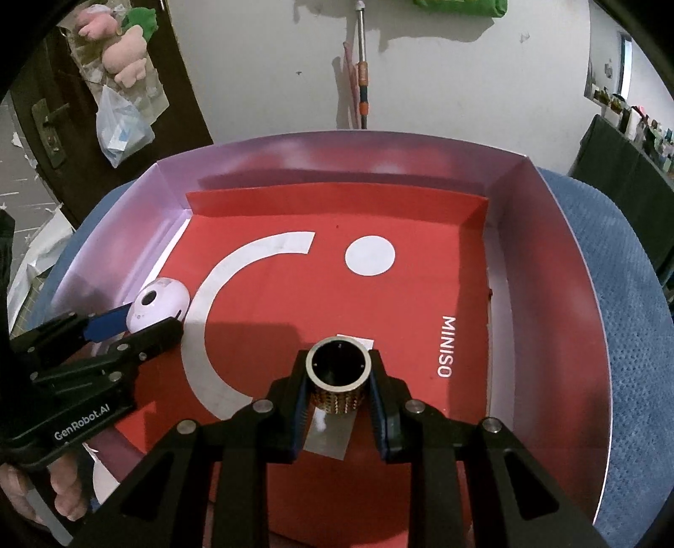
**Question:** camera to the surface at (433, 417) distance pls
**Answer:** Approx. 6.8 cm

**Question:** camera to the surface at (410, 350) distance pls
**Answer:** Approx. 12.8 cm

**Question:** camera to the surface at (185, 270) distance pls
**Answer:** Approx. 18.7 cm

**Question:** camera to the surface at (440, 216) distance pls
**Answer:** Approx. 16.4 cm

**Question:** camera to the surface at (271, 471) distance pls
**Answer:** Approx. 10.3 cm

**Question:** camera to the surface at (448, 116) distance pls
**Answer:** Approx. 79.4 cm

